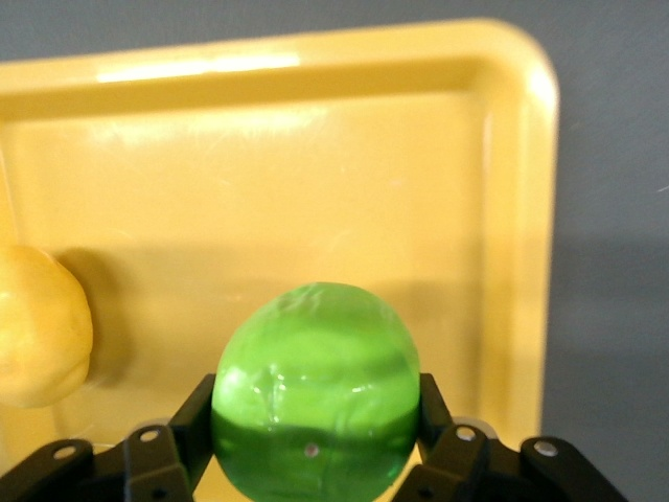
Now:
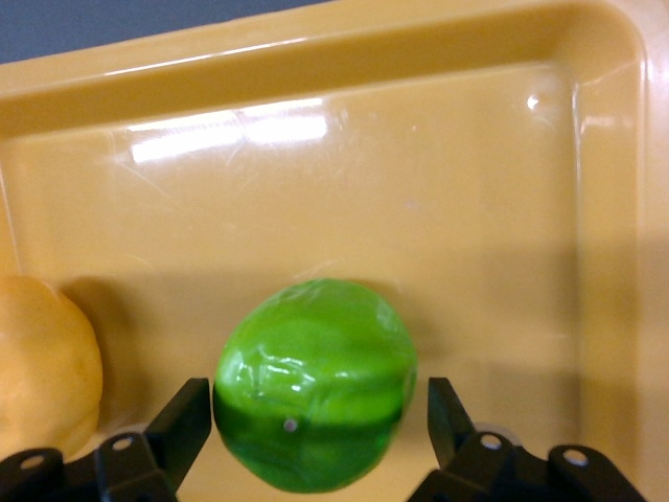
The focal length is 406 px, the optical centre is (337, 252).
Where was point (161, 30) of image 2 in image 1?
[151, 39]
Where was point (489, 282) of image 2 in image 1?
[415, 267]
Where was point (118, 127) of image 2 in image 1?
[111, 120]
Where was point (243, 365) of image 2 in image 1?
moved
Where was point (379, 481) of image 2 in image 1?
hidden
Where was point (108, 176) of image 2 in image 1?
[99, 162]
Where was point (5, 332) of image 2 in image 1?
[14, 291]
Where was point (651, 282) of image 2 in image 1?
[526, 273]
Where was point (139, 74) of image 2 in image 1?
[132, 80]
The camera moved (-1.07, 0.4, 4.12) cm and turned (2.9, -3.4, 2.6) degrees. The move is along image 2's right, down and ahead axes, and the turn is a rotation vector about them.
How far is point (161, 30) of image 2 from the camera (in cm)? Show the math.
Same point in image 1: (151, 39)
Lens distortion: small
Corrected for the turn = (151, 39) rotated by (-2.9, 3.4, -2.6) degrees = (175, 77)
Shift in y = 77 - 30 = 47 px
Pixels from centre = 77 - 252 = -175 px
Depth = (focal length * move down - pixels from centre * move ahead) / shift = (406 * 0.4 - (-175) * 4.12) / 47 = (162.4 - (-721)) / 47 = 883.4 / 47 = 18.8 cm
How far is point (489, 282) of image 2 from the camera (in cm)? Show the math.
Same point in image 1: (415, 267)
Lens distortion: small
Corrected for the turn = (415, 267) rotated by (-2.9, 3.4, -2.6) degrees = (442, 284)
Shift in x = 442 - 489 = -47 px
Pixels from centre = 442 - 337 = 105 px
Depth = (focal length * move right - pixels from centre * move ahead) / shift = (406 * (-1.07) - 105 * 4.12) / (-47) = (-434.42 - 432.6) / (-47) = -867.02 / (-47) = 18.4 cm
